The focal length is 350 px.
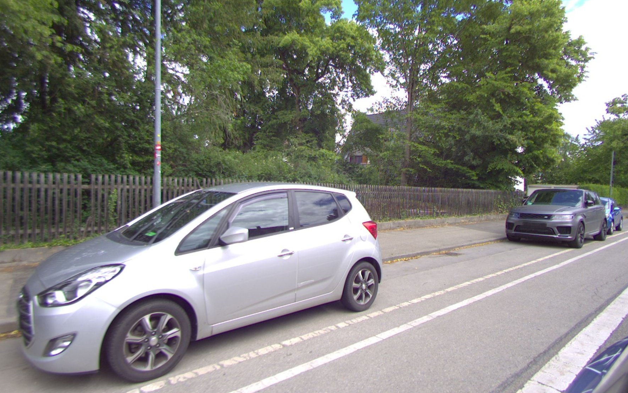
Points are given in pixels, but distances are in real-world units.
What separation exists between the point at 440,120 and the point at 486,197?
5.88 meters

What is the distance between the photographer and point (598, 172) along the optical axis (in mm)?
44022

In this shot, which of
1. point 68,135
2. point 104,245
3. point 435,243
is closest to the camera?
point 104,245

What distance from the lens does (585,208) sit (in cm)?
1053

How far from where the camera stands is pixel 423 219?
1313cm

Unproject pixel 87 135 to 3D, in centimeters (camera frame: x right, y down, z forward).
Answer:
(-444, -115, 691)

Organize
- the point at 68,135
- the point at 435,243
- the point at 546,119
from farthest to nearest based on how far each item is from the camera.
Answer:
the point at 546,119
the point at 435,243
the point at 68,135

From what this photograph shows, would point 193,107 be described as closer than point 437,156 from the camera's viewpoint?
Yes

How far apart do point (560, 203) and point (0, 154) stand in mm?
13961

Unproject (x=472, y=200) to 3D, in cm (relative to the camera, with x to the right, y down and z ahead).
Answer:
(706, 16, 1579)

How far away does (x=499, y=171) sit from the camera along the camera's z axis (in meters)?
19.1

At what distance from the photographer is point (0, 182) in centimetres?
565

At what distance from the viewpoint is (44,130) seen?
685 centimetres

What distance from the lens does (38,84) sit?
683 centimetres

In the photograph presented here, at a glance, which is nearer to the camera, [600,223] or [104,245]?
[104,245]

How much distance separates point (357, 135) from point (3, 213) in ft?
79.8

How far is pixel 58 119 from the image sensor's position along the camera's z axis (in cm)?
663

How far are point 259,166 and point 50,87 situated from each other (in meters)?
4.79

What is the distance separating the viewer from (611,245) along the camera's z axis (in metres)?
10.4

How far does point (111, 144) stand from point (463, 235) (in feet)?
33.6

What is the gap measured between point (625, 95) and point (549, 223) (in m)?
27.4

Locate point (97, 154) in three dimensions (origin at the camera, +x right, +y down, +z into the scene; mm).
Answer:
(-4639, -866, 7558)

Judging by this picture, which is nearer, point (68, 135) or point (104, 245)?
point (104, 245)
